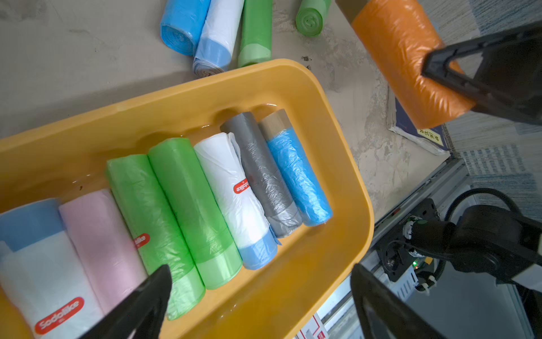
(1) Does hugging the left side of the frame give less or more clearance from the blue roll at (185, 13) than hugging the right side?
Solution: Less.
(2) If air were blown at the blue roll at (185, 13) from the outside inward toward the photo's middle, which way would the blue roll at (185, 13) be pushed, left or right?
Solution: Right.
